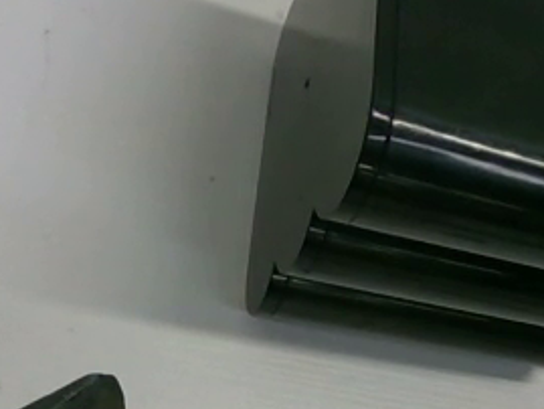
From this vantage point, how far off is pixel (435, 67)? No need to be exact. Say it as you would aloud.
Twenty-nine centimetres
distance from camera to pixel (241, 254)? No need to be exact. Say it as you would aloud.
Forty-three centimetres
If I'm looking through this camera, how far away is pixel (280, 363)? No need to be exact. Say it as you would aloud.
Forty-one centimetres
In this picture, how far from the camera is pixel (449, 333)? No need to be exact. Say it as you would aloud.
Thirty-nine centimetres
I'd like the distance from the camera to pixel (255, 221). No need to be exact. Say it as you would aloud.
Forty-four centimetres
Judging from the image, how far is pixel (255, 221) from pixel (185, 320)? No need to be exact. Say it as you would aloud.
Seven centimetres
